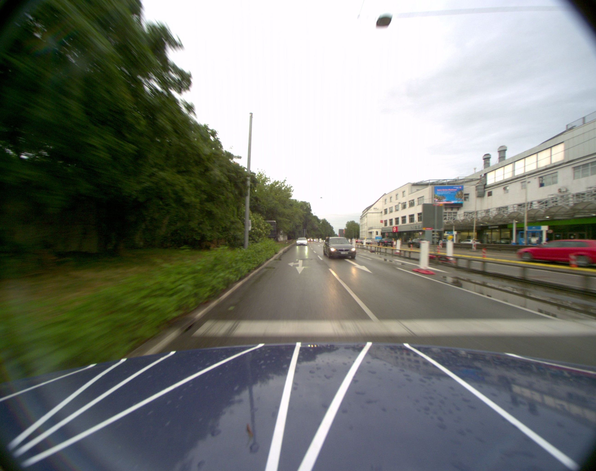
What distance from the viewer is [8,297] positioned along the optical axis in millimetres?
4746

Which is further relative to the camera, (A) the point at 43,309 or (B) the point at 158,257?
(B) the point at 158,257

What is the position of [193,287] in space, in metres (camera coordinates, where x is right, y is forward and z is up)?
(-2.24, 4.45, -1.06)

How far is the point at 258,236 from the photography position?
2236 cm

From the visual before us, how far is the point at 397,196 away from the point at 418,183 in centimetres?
1075

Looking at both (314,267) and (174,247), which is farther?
(174,247)

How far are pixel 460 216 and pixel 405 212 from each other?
13649mm

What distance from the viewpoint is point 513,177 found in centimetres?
3849

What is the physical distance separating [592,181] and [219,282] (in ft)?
152

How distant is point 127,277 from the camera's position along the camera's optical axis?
6.93 m

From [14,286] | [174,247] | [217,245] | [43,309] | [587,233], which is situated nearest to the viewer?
[43,309]

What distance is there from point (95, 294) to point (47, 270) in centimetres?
255

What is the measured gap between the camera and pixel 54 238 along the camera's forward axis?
9155 mm

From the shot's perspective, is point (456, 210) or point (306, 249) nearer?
point (306, 249)

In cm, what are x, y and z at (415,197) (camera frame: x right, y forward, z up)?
(2984, 5384, 1041)

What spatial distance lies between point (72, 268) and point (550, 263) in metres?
23.2

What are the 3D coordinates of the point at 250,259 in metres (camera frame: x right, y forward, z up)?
(-2.14, 9.21, -0.96)

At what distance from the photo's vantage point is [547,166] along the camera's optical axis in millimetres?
32490

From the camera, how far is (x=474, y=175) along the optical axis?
48851 millimetres

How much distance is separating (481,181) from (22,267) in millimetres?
62724

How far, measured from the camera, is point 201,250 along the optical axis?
14805 millimetres

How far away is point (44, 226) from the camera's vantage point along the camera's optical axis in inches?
351

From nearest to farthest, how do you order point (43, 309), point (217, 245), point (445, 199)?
point (43, 309) → point (217, 245) → point (445, 199)
